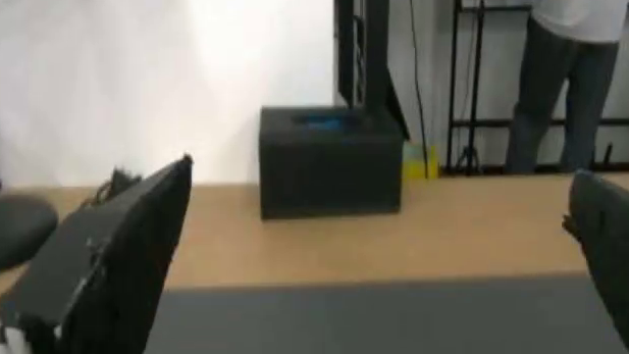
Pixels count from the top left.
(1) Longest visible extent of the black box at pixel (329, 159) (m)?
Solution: 0.194 m
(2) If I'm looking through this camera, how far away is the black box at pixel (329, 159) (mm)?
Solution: 680 mm
